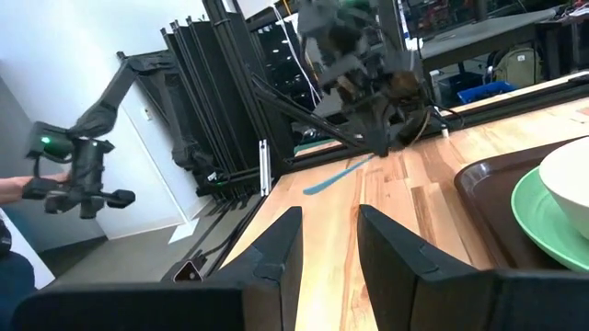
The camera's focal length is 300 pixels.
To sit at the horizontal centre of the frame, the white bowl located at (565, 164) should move left.
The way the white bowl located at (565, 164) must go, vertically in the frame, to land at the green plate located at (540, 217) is down.
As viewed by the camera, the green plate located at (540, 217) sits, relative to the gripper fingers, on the right.
